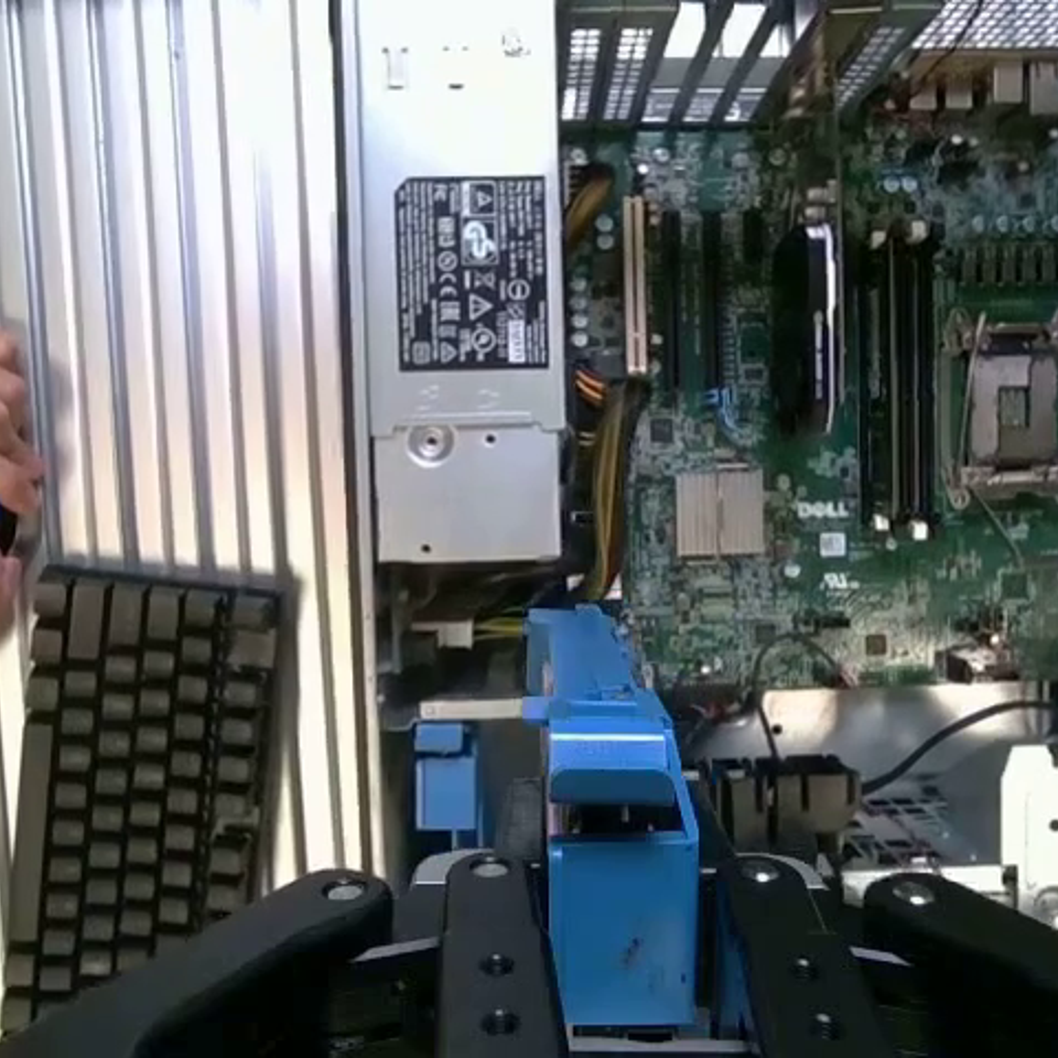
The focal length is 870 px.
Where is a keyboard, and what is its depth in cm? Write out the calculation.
Location: (133, 772)
Endpoints: (44, 800), (259, 817)
Size in the image = sqrt((259 - 44)^2 + (817 - 800)^2) = 216 px
Physical size ≈ 10.9 cm
Depth = focal length * physical size / size in the image = 870 * 10.9 / 216 = 43.9 cm
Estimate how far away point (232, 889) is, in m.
0.44
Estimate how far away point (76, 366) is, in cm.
45.9
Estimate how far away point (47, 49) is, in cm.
44.8
